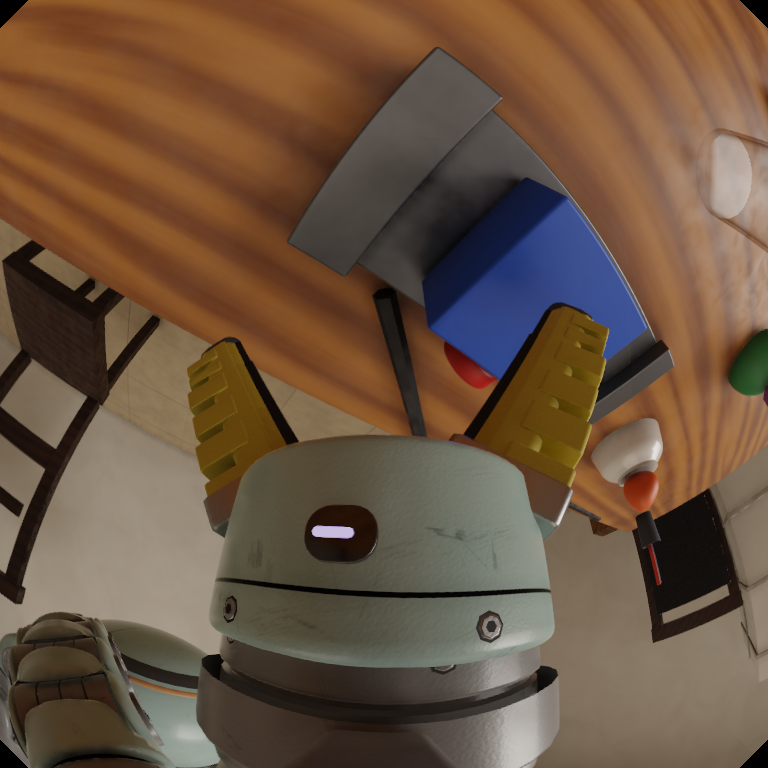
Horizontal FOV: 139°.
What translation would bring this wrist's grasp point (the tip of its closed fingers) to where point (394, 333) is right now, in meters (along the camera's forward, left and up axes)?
(0.100, -0.005, 0.022)

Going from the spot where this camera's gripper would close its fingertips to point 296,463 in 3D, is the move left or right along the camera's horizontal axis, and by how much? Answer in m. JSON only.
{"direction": "left", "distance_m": 0.016}

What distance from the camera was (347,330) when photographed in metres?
0.233

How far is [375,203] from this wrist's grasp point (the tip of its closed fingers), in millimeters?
79

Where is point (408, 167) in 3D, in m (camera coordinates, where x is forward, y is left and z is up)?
(0.125, -0.012, 0.102)

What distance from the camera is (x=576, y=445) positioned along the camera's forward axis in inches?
2.26

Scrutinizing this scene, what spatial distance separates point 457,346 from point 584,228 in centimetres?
8.5

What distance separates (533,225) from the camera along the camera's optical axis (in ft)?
0.357

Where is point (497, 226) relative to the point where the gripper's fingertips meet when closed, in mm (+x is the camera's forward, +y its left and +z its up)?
(16, -53, 63)

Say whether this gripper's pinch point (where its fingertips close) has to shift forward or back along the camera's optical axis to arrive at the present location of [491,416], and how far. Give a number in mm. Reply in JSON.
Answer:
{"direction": "back", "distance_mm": 48}

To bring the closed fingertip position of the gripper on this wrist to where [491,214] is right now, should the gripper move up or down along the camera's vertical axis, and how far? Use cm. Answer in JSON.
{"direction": "up", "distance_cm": 7.6}

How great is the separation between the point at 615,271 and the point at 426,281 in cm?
10.5

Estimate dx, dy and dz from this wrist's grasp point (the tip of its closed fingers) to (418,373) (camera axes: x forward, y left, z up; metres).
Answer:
(0.144, -0.026, -0.005)

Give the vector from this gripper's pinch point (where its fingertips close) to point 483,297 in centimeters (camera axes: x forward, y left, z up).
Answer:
(1.7, -4.2, 2.6)

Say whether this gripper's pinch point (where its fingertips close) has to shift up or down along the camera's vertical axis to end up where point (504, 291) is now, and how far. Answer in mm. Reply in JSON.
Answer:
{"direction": "up", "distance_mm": 28}

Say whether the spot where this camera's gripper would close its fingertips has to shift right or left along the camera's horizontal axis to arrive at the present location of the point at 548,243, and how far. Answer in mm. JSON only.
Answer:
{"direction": "right", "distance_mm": 67}

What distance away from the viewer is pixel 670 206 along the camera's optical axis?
132 millimetres

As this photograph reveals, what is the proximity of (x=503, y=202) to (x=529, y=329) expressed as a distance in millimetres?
69

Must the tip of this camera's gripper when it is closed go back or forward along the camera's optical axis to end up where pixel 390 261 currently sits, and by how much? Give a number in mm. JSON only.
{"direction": "forward", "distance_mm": 59}

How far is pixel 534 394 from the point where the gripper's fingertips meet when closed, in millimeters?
61
